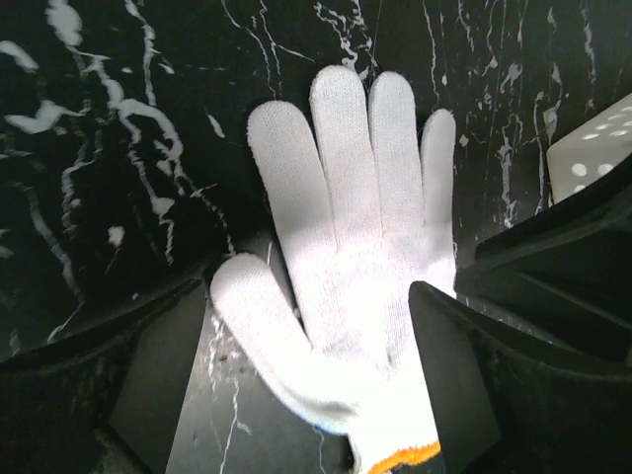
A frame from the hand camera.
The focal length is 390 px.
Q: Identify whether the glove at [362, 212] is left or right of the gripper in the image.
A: right
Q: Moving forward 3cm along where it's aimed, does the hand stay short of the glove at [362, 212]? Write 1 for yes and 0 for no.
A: 1
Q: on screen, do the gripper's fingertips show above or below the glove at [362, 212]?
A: below
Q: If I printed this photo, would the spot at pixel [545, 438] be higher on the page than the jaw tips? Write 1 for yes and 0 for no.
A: 0
